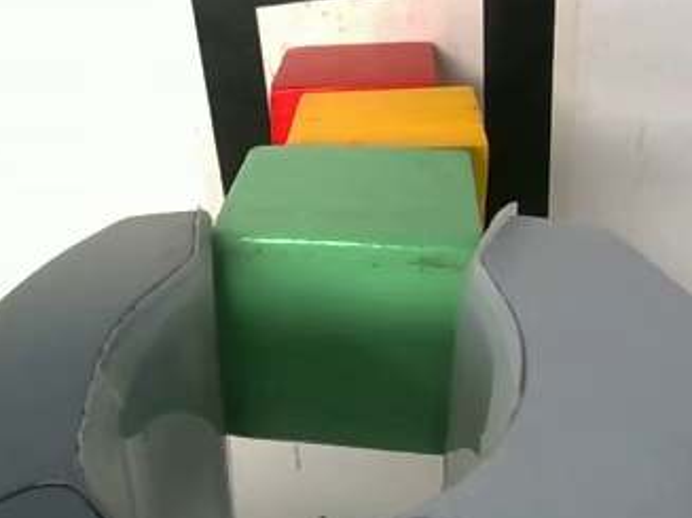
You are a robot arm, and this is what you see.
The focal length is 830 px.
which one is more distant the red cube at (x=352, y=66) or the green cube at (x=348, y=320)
red cube
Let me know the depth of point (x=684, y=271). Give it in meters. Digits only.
0.265
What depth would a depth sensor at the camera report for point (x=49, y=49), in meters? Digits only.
0.241
